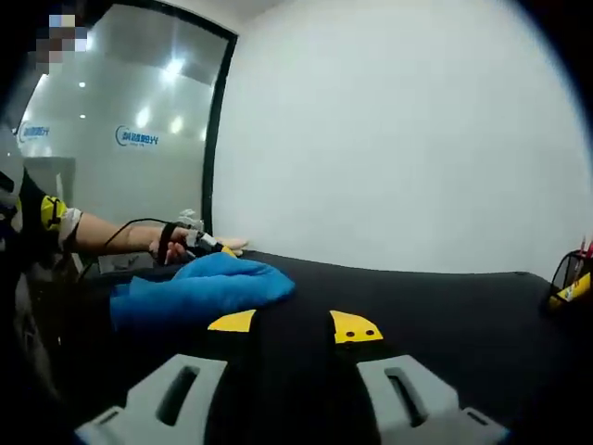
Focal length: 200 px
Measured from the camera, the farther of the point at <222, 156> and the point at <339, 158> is the point at <222, 156>.
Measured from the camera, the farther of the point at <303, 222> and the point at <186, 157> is the point at <186, 157>.
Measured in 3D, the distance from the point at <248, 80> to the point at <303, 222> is 838 millimeters.
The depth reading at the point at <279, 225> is 734 millimeters.
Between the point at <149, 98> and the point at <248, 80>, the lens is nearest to the point at <149, 98>.
